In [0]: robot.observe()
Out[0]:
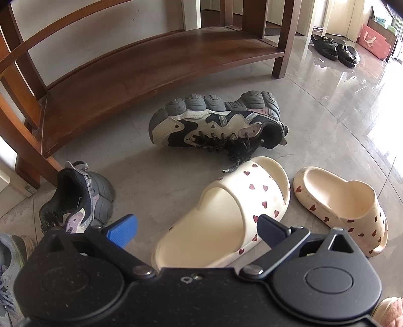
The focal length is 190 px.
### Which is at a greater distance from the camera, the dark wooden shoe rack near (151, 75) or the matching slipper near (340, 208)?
The dark wooden shoe rack is more distant.

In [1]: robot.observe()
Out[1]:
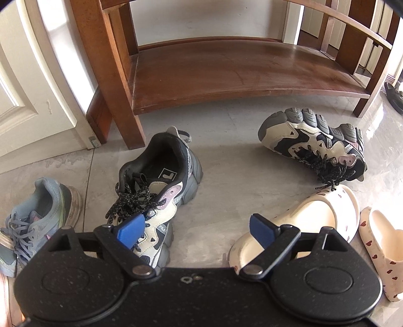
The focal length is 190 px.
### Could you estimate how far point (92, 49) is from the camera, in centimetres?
Roughly 16.8 centimetres.

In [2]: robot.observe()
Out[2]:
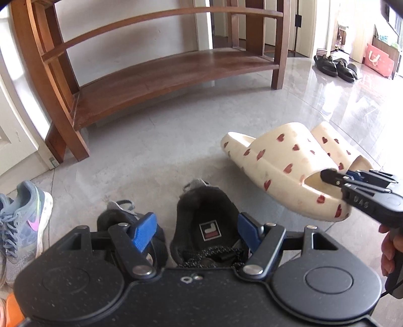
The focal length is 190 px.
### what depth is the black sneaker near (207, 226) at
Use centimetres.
Estimated at 25.5 centimetres.

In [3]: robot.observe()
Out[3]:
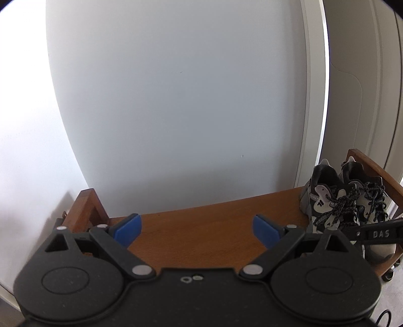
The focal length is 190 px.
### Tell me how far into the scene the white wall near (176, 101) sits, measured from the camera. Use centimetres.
Approximately 37.2 centimetres.

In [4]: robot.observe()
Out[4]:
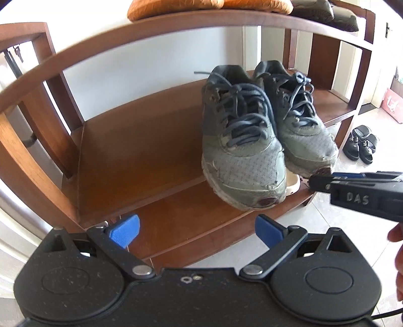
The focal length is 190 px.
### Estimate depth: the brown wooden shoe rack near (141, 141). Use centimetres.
Roughly 30.3 centimetres from the viewpoint.

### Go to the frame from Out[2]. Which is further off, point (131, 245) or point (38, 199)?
Probably point (38, 199).

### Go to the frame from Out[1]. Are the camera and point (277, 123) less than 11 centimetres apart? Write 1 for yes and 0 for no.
0

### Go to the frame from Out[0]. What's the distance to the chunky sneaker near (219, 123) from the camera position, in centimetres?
Approximately 26.9 centimetres.

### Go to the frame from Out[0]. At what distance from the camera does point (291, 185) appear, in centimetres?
About 30.5 centimetres.

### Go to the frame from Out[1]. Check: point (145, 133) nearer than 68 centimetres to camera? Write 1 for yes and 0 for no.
1

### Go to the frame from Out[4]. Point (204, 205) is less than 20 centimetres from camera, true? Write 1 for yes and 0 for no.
0

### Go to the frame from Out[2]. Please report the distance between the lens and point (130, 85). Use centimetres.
It's about 46.6 centimetres away.

